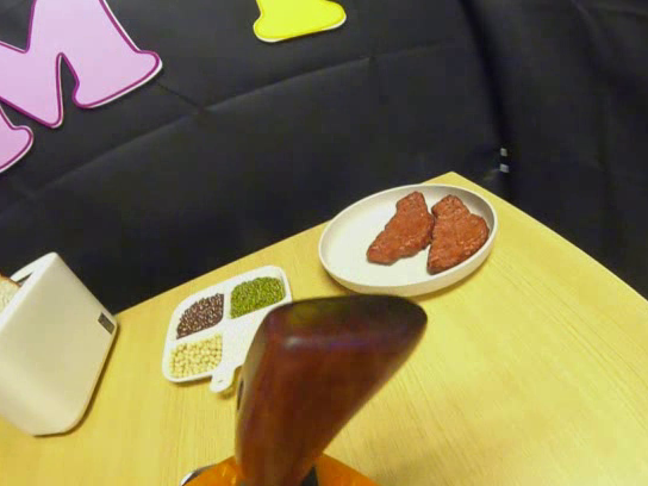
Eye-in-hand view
closer one? pixel (555, 170) / the white toaster at (36, 343)
the white toaster at (36, 343)
closer one? pixel (188, 200) / pixel (94, 409)
pixel (94, 409)
closer one? pixel (441, 255) / pixel (336, 189)
pixel (441, 255)
How far away does pixel (404, 16) sit from the point where this was shot?
545 mm
the camera and pixel (68, 248) more than 300 mm apart?
yep
